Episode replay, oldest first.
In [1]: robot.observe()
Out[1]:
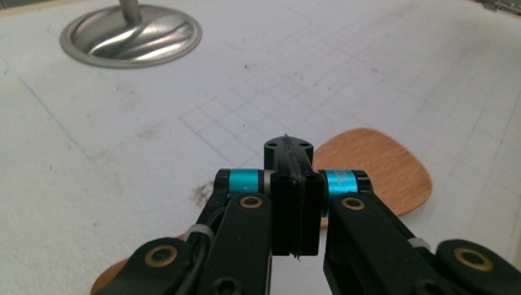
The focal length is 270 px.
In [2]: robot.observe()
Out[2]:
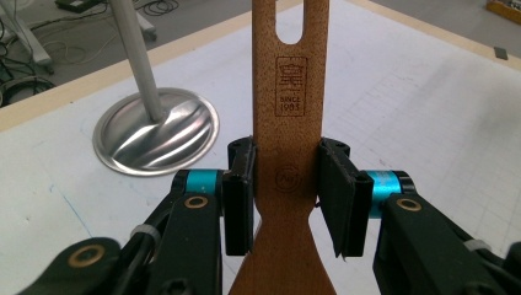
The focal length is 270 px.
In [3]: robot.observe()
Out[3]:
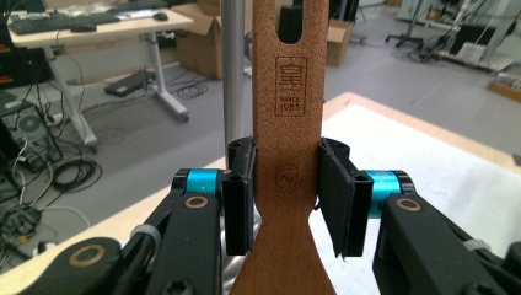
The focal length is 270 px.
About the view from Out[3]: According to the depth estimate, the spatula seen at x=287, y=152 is 9.1 centimeters from the camera.
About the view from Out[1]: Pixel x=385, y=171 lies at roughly 19.8 centimeters from the camera.
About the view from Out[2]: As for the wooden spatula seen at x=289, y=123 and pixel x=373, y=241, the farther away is pixel x=373, y=241.
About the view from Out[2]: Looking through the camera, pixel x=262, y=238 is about 9.6 centimeters away.
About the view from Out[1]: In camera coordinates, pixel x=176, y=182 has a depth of 18.0 centimeters.
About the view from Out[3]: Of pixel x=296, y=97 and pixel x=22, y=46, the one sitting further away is pixel x=22, y=46.
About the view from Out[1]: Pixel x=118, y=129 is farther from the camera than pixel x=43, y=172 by 3.2 centimeters.
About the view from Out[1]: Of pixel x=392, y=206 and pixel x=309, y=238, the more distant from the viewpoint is pixel x=392, y=206.
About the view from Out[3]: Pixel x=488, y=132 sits 192.0 centimeters from the camera.
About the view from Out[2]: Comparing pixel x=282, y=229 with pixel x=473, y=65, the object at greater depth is pixel x=473, y=65.
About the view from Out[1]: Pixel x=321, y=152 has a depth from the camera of 20.5 centimeters.
